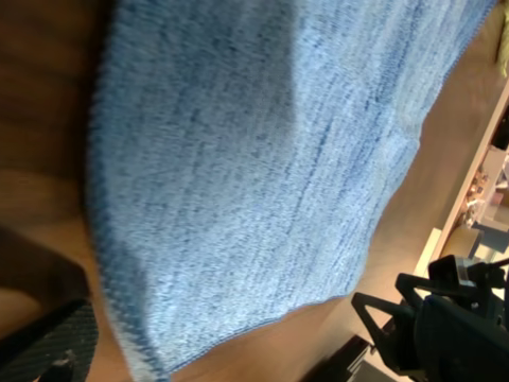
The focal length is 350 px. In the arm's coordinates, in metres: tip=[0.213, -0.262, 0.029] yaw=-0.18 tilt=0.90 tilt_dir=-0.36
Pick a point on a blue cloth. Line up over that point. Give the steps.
Blue cloth: at (264, 99)
Where the gripper would land: (157, 250)
Gap right in the picture ≈ 0.056 m
Gap up in the picture ≈ 0.037 m
Picture right, in the arm's axes = (cos(yaw), sin(yaw)) = (cos(-0.18), sin(-0.18)) = (0.984, -0.179)
Picture up, in the arm's axes = (-sin(yaw), cos(yaw)) = (0.179, 0.984)
Move = gap right × picture right + gap up × picture up = 0.056 × (0.984, -0.179) + 0.037 × (0.179, 0.984) = (0.062, 0.026) m
Goal = tip + move = (0.213, -0.262) + (0.062, 0.026) = (0.275, -0.236) m
Distance to move = √(0.062² + 0.026²) = 0.067 m
Lined up before moving (within 0.02 m)? 0.067 ≥ 0.02, so no
